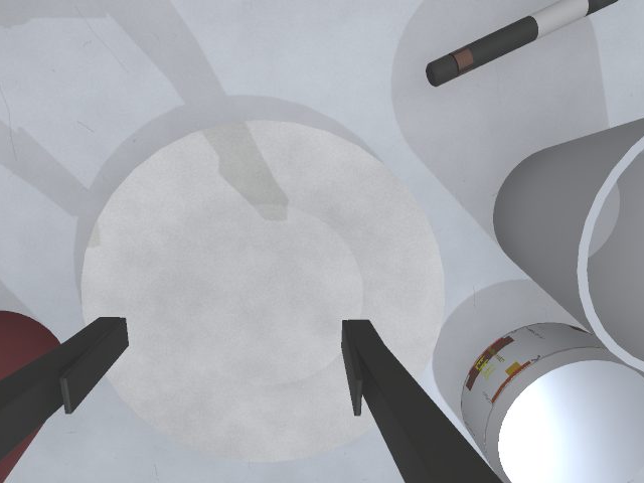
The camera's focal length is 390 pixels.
Weighing the can at (x=559, y=409) against point (x=481, y=475) for camera distance, the nearer is point (x=481, y=475).
The camera is separated from the plate at (x=260, y=286) by 0.189 m.
The pen at (x=510, y=38) sits 0.168 m from the camera.
Along the camera's viewing axis, point (x=337, y=5) is 0.169 m out.
The Euclidean distance from point (x=4, y=209) to point (x=337, y=5) measures 0.178 m.
The distance from the camera to point (x=152, y=7) comes out to 0.162 m.
The estimated depth of point (x=113, y=174) from the camera is 0.176 m.
Measured from the camera, point (x=140, y=197) is 0.166 m away.
